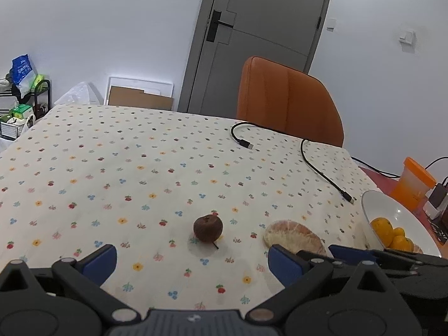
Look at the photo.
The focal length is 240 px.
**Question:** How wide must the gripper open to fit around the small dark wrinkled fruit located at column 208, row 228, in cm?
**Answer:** 2.6

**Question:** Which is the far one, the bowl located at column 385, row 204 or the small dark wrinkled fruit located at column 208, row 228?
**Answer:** bowl

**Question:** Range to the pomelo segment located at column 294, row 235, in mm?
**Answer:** 211

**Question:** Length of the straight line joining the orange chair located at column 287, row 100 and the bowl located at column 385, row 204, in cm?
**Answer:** 44.8

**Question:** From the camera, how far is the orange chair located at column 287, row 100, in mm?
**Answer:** 627

